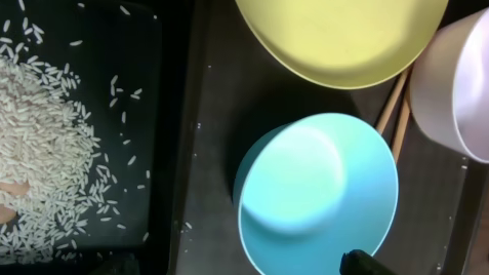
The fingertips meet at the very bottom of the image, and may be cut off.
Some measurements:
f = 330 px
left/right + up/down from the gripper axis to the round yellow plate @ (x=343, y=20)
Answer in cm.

Go 7.9 cm right and 5.1 cm up.

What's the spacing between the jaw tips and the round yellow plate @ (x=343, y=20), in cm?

21.6 cm from the fingertips.

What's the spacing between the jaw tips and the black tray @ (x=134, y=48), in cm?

16.0 cm from the fingertips.

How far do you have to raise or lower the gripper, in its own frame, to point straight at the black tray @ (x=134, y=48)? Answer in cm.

It's 3.8 cm up in the gripper's frame.

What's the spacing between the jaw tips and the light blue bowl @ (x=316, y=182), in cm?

17.4 cm from the fingertips.

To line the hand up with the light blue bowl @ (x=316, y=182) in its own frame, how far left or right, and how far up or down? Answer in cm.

You'd move 6.0 cm right and 6.3 cm down.

